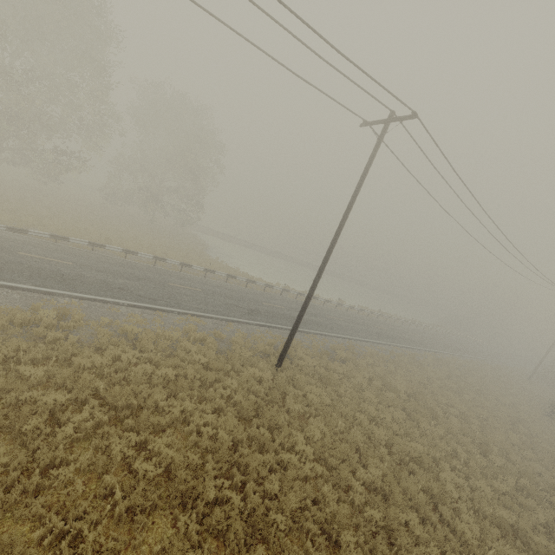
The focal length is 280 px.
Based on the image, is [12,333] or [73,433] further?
[12,333]

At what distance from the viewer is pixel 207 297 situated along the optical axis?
18.4m

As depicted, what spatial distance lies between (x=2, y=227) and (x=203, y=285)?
11931mm

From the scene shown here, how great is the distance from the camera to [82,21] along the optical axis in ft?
64.8

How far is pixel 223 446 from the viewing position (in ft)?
24.6

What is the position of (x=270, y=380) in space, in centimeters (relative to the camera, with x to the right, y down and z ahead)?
(-28, 437, 1181)

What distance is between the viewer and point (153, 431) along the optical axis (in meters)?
7.82

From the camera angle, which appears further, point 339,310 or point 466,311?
point 466,311

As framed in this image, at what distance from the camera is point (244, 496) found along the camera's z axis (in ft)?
22.9

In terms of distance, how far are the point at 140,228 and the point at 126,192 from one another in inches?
252

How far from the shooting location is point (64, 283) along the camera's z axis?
1295cm

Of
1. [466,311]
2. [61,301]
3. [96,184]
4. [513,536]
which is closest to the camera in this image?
[513,536]

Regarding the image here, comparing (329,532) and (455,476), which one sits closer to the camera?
(329,532)

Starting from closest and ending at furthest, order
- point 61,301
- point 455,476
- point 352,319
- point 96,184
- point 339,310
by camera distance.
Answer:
point 455,476 < point 61,301 < point 352,319 < point 339,310 < point 96,184

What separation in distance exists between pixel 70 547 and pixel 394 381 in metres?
16.5

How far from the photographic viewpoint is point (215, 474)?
6.96 metres

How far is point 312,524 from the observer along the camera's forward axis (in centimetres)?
675

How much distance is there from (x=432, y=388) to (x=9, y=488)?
21608 millimetres

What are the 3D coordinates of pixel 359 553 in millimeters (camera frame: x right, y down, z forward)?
(1941, 6543, 6574)

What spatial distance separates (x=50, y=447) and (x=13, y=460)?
24.2 inches

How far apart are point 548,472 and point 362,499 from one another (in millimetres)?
13594

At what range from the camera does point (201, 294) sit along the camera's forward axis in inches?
731
